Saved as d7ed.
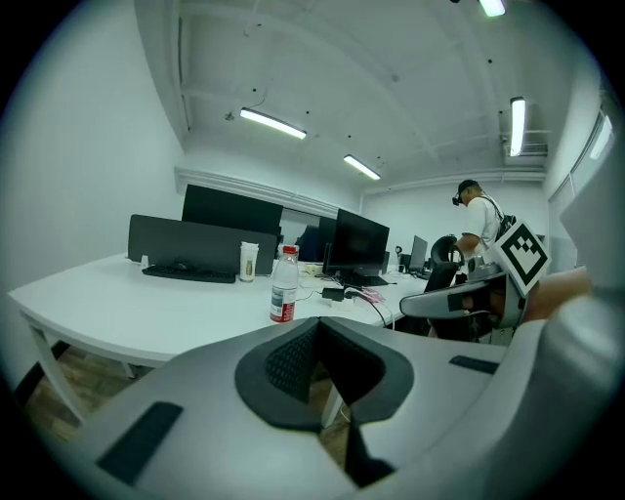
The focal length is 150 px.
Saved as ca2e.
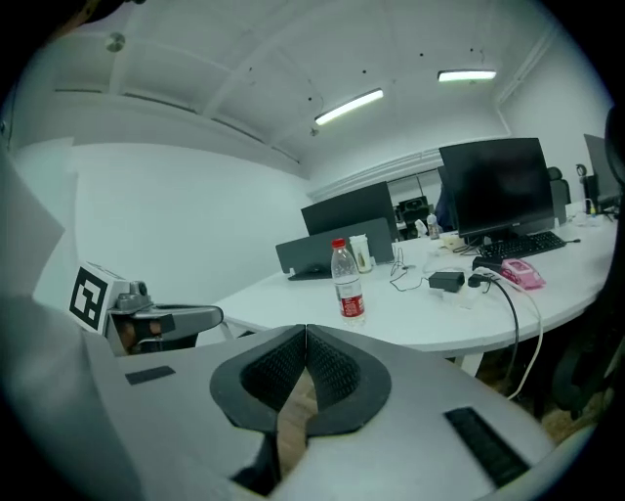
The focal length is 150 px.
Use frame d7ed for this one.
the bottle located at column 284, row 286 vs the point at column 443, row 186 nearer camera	bottle located at column 284, row 286
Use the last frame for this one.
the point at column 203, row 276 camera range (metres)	1.33
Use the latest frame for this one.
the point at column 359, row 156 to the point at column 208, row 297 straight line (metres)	3.79
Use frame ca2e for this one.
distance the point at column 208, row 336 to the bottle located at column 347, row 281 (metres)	1.68
